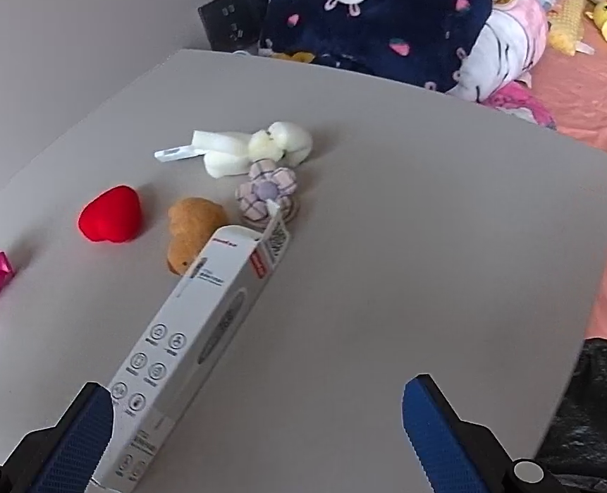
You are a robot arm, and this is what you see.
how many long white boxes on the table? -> There is one long white box on the table.
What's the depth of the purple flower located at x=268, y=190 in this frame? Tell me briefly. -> Approximately 26.0 cm.
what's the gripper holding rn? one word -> Nothing
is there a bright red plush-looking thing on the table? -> Yes, there's a bright red one on the left side of the table.
